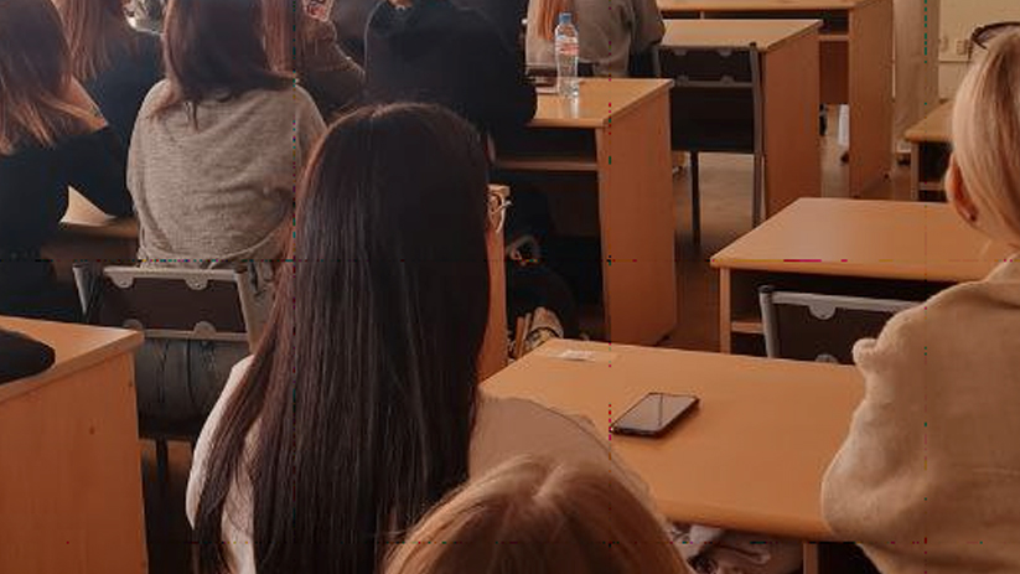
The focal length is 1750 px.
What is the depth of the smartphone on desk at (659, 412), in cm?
218.0
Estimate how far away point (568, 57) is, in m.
4.883
